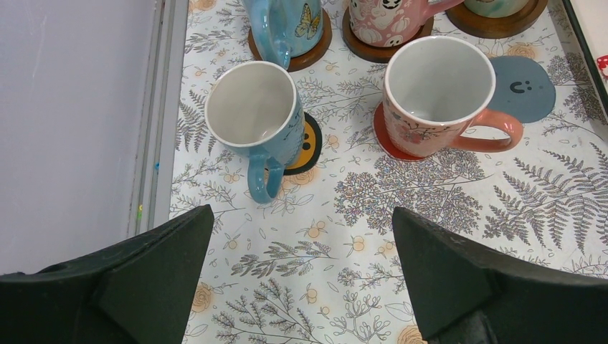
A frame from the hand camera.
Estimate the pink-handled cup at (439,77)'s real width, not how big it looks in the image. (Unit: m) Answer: 0.079 meters
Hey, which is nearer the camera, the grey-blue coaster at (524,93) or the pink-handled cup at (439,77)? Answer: the pink-handled cup
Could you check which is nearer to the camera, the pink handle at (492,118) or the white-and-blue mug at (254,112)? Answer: the pink handle
